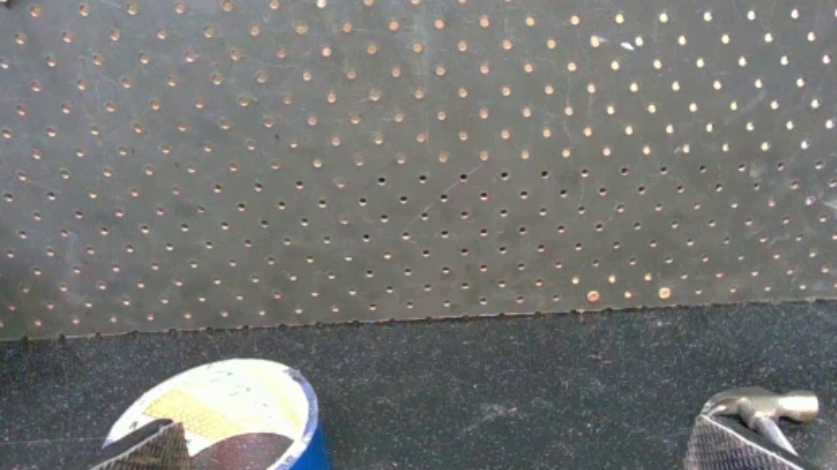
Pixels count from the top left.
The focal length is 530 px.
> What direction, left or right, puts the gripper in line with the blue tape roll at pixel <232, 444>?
left
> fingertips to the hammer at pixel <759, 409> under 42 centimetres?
yes
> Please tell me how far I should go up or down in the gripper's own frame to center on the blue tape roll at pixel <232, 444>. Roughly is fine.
15 centimetres down
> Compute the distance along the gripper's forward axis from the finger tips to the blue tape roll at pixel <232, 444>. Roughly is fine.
13 centimetres
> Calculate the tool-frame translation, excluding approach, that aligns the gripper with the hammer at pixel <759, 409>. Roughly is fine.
17 centimetres right / 13 centimetres down
